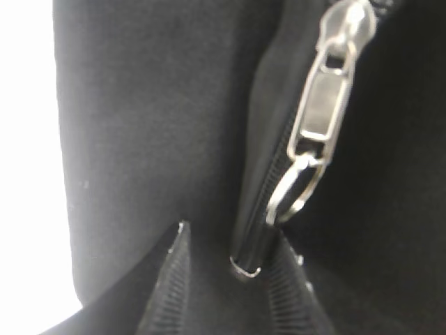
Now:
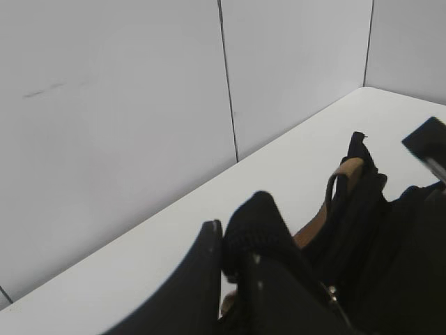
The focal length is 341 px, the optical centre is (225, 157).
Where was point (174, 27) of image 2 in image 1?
out of view
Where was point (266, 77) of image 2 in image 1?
out of view
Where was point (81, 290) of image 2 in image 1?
out of view
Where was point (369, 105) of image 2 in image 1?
out of view
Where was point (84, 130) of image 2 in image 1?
out of view
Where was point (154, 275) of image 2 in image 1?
out of view
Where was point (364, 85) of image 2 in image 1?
out of view
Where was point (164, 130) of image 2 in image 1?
out of view
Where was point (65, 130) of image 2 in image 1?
out of view
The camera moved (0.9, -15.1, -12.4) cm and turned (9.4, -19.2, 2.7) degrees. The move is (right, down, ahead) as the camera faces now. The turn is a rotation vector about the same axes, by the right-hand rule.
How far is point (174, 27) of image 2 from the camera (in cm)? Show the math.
Match in image 1: out of view, so can't triangulate
Depth by eye ~ 51.5 cm
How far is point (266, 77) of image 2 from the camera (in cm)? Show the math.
Match in image 1: out of view, so can't triangulate
Depth by eye ~ 67.7 cm
